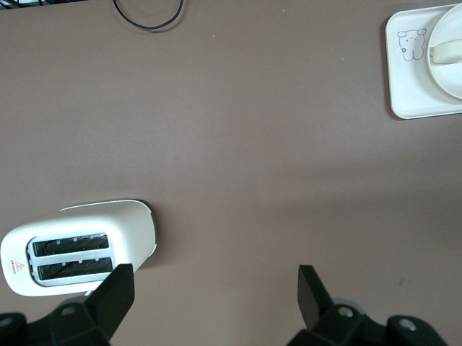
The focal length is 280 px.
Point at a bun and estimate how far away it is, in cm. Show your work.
Position in the image: (447, 52)
Edges: (446, 42), (446, 63)
Span in the image = 63 - 42 = 21 px
Real span ≈ 4.3 cm
Depth = focal length × real span / span in the image = 280 × 4.3 / 21 = 57.3 cm
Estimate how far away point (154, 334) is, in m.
0.643
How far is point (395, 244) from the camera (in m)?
0.620
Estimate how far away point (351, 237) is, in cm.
61.9
